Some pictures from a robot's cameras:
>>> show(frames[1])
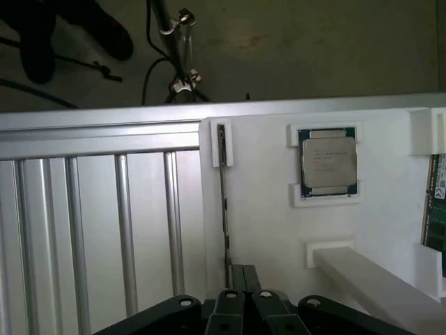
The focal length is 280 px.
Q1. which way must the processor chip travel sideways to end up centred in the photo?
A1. Left.

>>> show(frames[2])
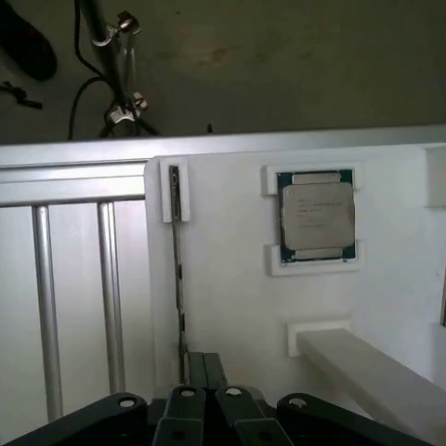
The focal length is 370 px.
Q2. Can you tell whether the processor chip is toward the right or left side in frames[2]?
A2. Right.

